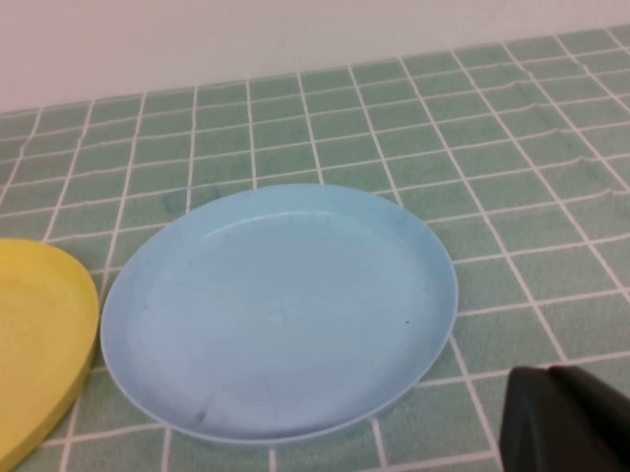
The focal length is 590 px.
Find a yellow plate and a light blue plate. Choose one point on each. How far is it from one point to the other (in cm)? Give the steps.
Yellow plate: pixel (49, 299), depth ≈ 35.4 cm
Light blue plate: pixel (287, 309), depth ≈ 33.4 cm
Gap across the image ≈ 14.1 cm
Depth gap = 35.4 − 33.4 = 2.0 cm
Total distance = √(gap across the image² + depth gap²) = √(14.1² + 2.0²) = 14.2 cm
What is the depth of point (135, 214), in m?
0.408
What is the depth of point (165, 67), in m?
0.518
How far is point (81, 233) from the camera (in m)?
0.399
